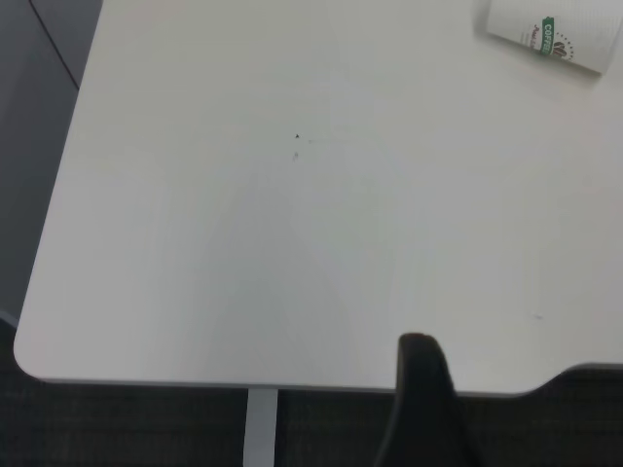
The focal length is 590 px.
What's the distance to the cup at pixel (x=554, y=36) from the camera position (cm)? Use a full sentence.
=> Seen from the camera, the cup at pixel (x=554, y=36) lies at a depth of 56.4 centimetres.
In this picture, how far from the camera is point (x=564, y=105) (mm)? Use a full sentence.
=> Point (x=564, y=105) has a depth from the camera of 585 millimetres.
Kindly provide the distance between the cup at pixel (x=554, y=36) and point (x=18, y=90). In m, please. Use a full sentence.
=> A straight line from the cup at pixel (x=554, y=36) to point (x=18, y=90) would be 0.715 metres long.
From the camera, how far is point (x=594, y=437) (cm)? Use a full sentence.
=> The distance from the camera to point (x=594, y=437) is 116.3 centimetres.
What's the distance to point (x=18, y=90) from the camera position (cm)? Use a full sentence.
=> The z-distance from the camera to point (x=18, y=90) is 86.3 centimetres.
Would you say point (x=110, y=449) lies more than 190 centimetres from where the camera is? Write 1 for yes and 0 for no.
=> 0
